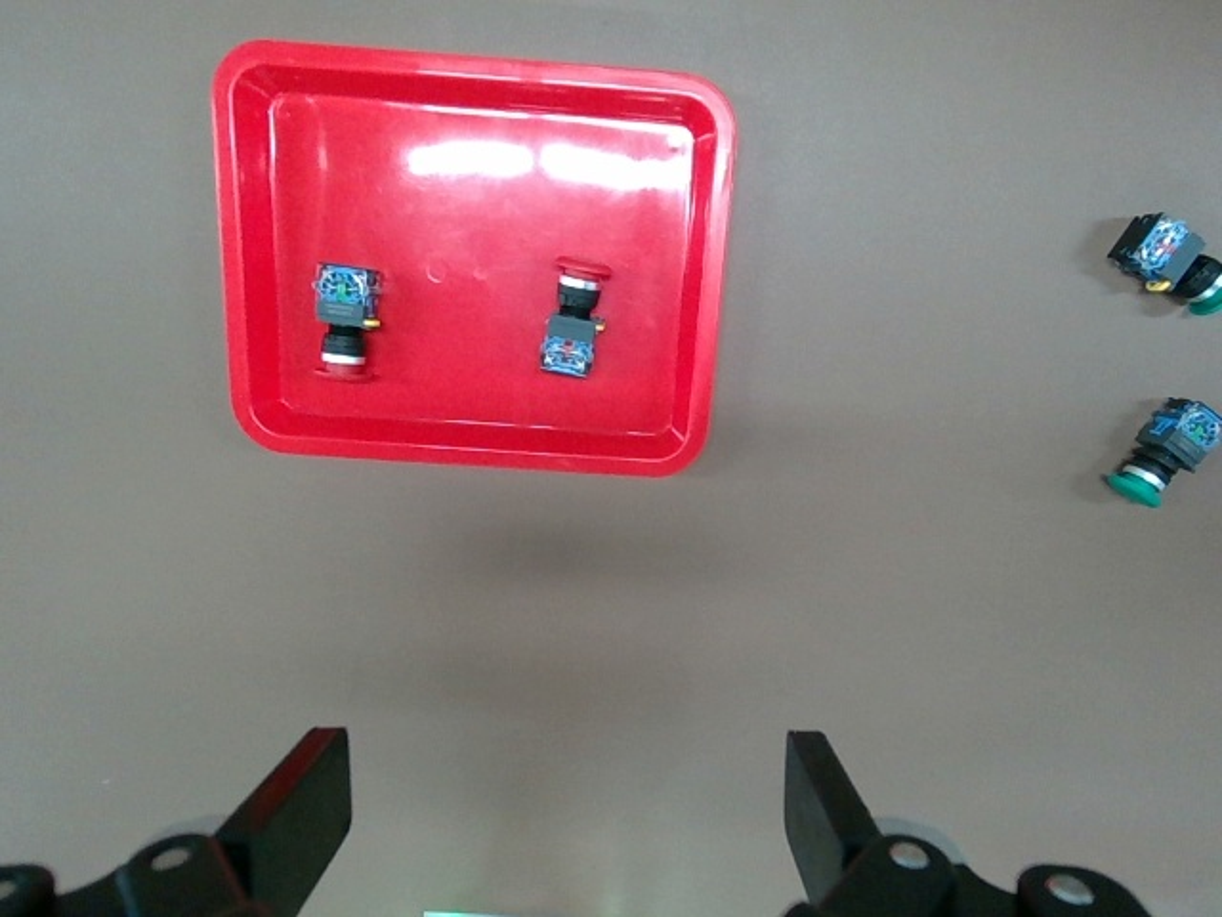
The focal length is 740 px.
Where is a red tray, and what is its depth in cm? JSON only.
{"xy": [447, 172], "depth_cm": 49.8}
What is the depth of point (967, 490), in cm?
56.6
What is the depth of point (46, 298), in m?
0.515
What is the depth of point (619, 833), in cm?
64.0
